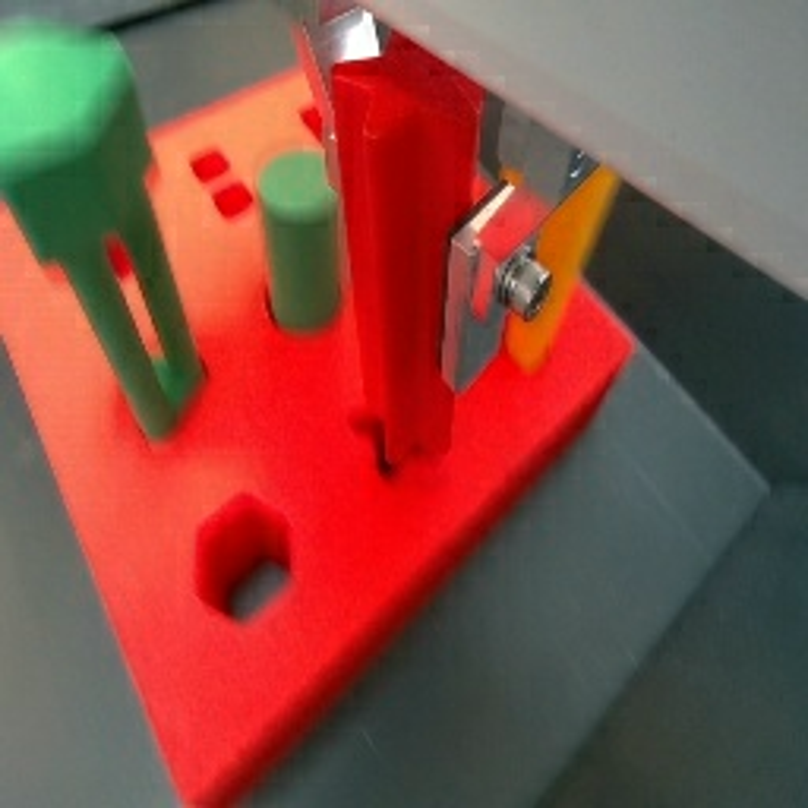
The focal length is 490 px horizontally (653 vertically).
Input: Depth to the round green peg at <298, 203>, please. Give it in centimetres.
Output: Approx. 18 cm
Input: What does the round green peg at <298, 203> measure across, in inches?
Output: Approx. 1 in
